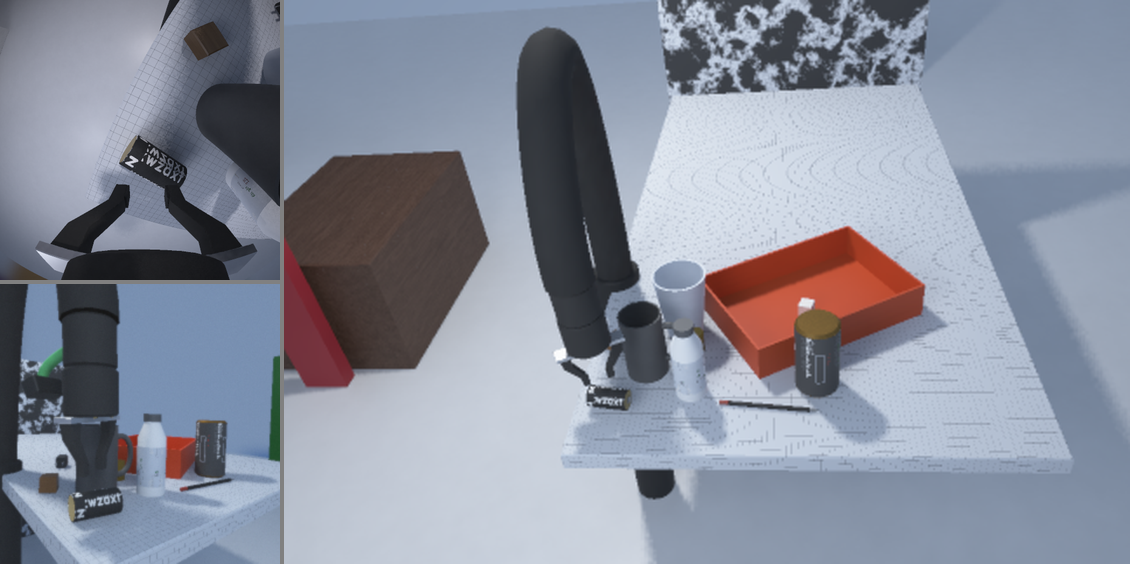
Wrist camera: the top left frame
How far is the battery at (152, 163) from where the picture was taken, in meters? 0.129 m
How far is the mug at (268, 133) from where the picture was taken, in meters? 0.048 m
How far is the bottle at (270, 212) from where the picture was taken, in meters? 0.083 m
How far is the cube at (205, 40) from where the picture was taken, in meters? 0.098 m
How far is the spot at (72, 9) from where the picture was taken, in meters? 0.555 m
How far is the spot at (226, 133) from where the picture was taken, in meters? 0.087 m
Between the spot at (83, 45) and the spot at (218, 207), which is at greater depth? the spot at (83, 45)
